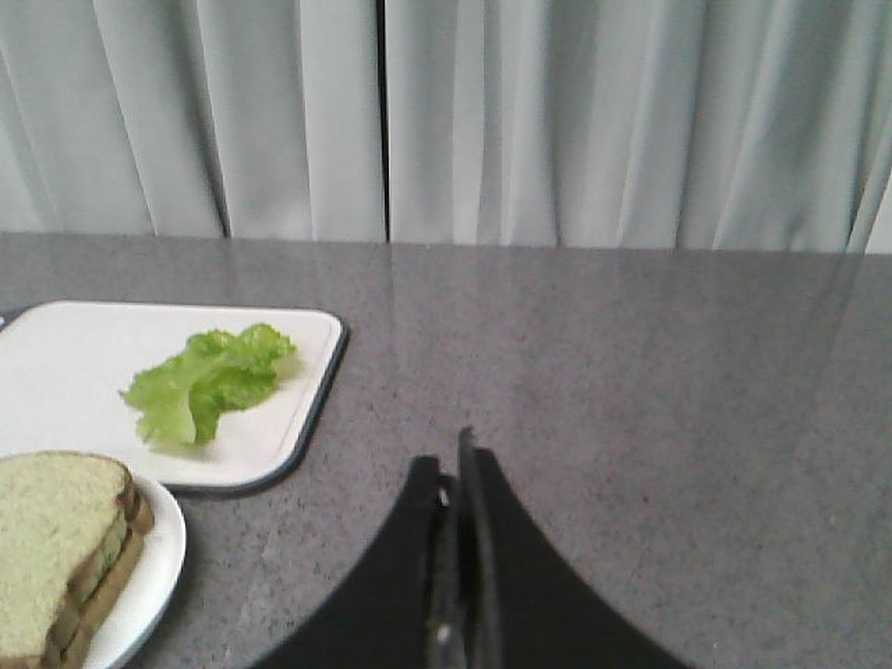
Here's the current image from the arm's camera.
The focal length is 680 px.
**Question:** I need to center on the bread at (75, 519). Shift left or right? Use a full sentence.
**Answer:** The bread at (75, 519) is positioned to the gripper's left.

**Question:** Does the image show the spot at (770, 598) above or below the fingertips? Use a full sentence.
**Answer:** The spot at (770, 598) appears below the fingertips in the image.

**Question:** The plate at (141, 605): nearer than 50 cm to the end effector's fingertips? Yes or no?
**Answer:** Yes

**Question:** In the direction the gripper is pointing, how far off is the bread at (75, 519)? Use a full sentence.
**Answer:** The axial distance from the jaws to the bread at (75, 519) is 0.220 m.

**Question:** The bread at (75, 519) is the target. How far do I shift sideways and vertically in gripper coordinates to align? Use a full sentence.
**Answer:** The alignment correction needed for the bread at (75, 519) in gripper coordinates is 0.207 m left and 0.167 m down.

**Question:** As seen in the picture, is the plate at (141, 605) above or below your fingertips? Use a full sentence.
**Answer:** In the picture, the plate at (141, 605) is below the fingertips.

